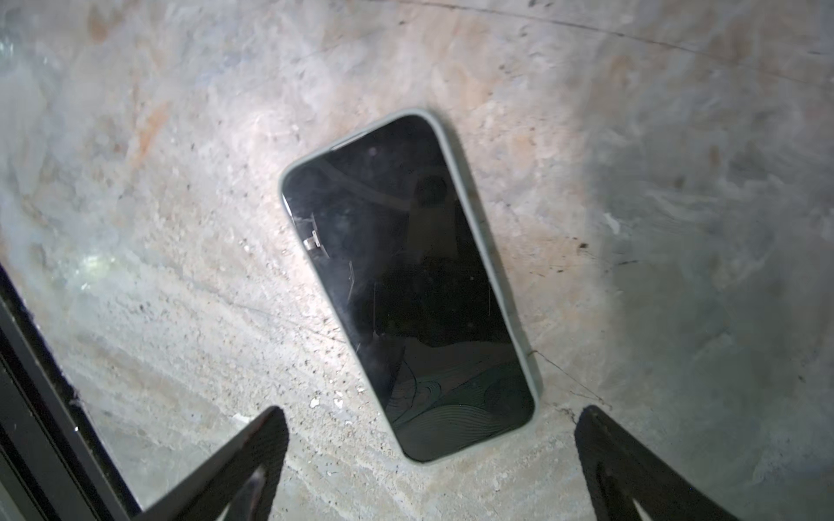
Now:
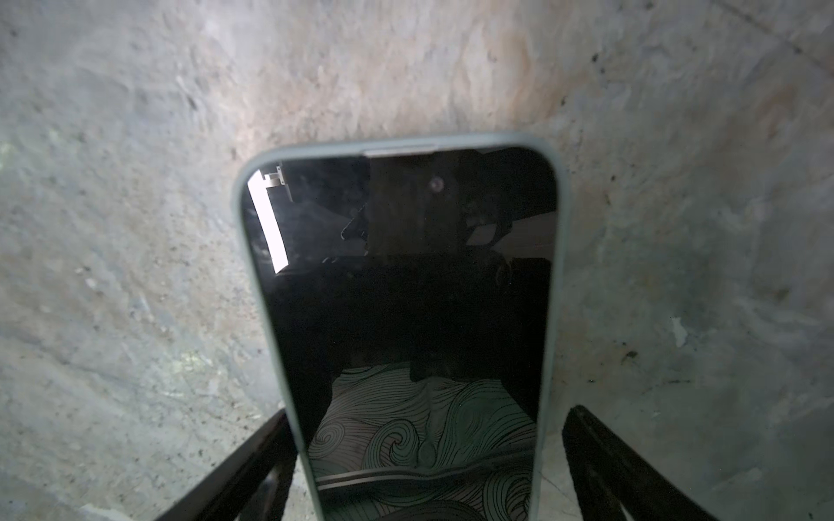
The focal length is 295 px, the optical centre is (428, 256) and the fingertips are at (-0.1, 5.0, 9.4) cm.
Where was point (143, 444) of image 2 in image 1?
[272, 359]
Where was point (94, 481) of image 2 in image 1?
[242, 393]
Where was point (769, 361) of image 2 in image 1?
[692, 236]
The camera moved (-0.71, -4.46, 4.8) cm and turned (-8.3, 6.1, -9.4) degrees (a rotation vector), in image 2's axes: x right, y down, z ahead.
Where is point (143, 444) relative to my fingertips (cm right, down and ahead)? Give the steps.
In image 1: (272, 359)
Lens distortion: small
With the camera's turn undone = (272, 359) rotated by (8.3, -6.1, 9.4) degrees = (223, 289)
Shift in y = 289 − 444 = -155 px
Pixels from centre = 289 − 256 = 33 px
Depth = (focal length × move down − pixels from centre × move ahead) / shift = (295 × (-4.46) − 33 × 4.8) / (-155) = (-1315.7 − 158.4) / (-155) = -1474.1 / (-155) = 9.5 cm
Right of the camera ≈ -9.3 cm
Down from the camera ≈ 5.7 cm
From the fingertips = (right, down, depth) − fingertips = (-9.3, 5.7, 9.5) − (-0.1, 5.0, 9.4) = (-9.2, 0.7, 0.1) cm
Between the fingers? no
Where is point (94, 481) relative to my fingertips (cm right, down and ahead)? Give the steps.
In image 1: (242, 393)
Lens distortion: small
With the camera's turn undone = (242, 393) rotated by (8.3, -6.1, 9.4) degrees = (188, 318)
Shift in y = 318 − 481 = -163 px
Pixels from centre = 318 − 256 = 62 px
Depth = (focal length × move down − pixels from centre × move ahead) / shift = (295 × (-4.46) − 62 × 4.8) / (-163) = (-1315.7 − 297.6) / (-163) = -1613.3 / (-163) = 9.9 cm
Right of the camera ≈ -11.3 cm
Down from the camera ≈ 7.1 cm
From the fingertips = (right, down, depth) − fingertips = (-11.3, 7.1, 9.9) − (-0.1, 5.0, 9.4) = (-11.2, 2.1, 0.5) cm
Between the fingers? no
